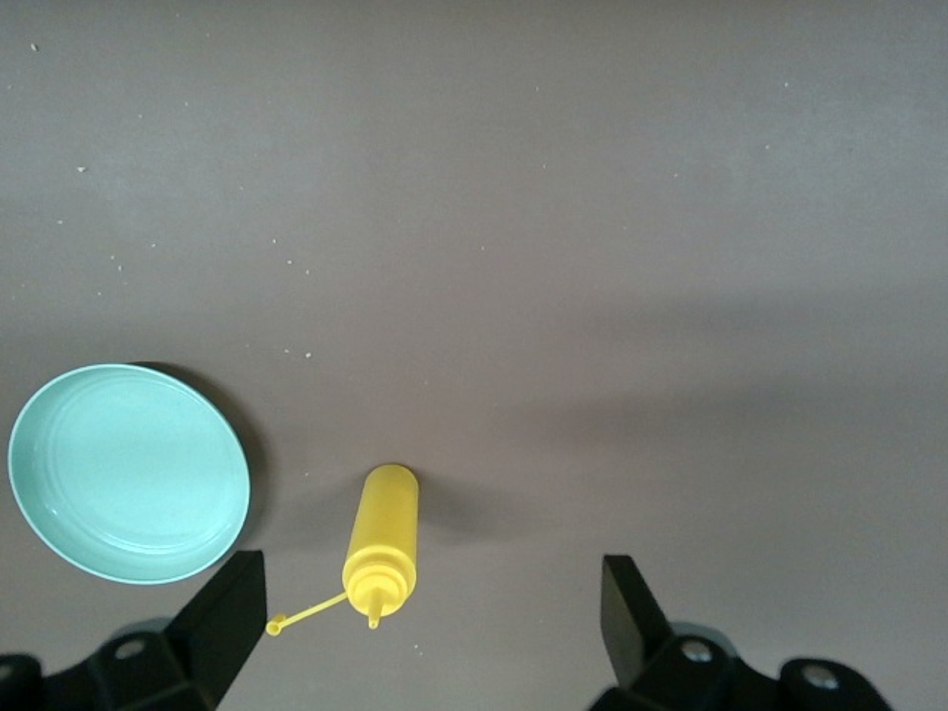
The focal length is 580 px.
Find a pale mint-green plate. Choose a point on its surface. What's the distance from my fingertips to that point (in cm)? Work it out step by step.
Where the fingertips would meet: at (439, 566), depth ≈ 16.4 cm
Pale mint-green plate: at (129, 477), depth ≈ 49.8 cm
Forward = object depth − fingertip depth = 49.8 − 16.4 = 33.4 cm
Right of the fingertips ≈ -29.4 cm
Down from the fingertips ≈ 4.5 cm
Distance = √(forward² + right² + down²) = √(33.4² + (-29.4)² + 4.5²) = 44.7 cm
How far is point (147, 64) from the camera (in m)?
0.42
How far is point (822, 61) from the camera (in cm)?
42.5
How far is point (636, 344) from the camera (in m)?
0.47
